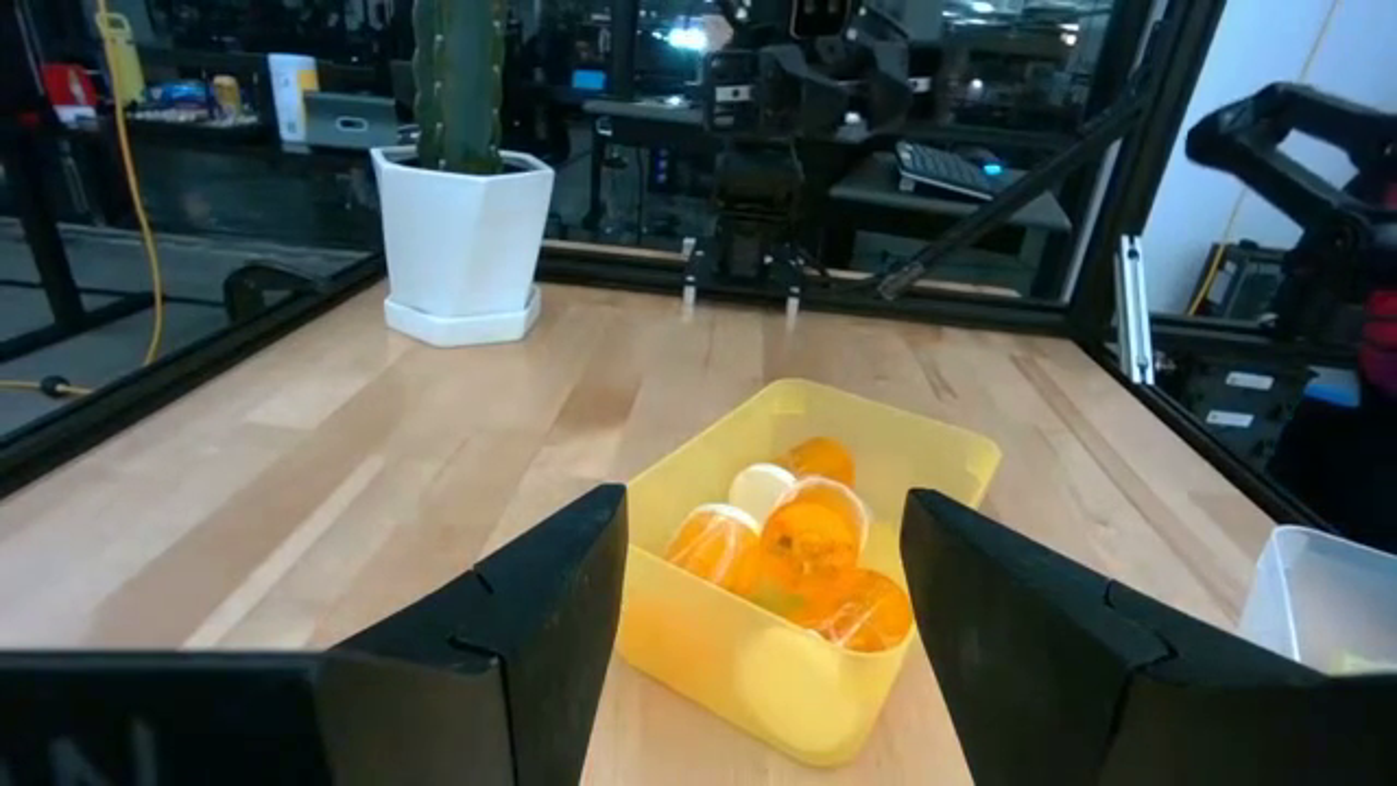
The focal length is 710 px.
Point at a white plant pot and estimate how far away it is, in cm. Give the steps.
Pixel: (463, 219)
Edge pixels: (451, 346), (462, 174)
Size in the image = √((462 − 451)² + (346 − 174)²) = 172 px
Physical size ≈ 13.8 cm
Depth = focal length × physical size ÷ size in the image = 710 × 13.8 ÷ 172 = 57.0 cm
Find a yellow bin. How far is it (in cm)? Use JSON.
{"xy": [797, 688], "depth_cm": 24.5}
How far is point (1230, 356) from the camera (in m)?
0.732
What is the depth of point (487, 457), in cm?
42.9
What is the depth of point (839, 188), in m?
1.113
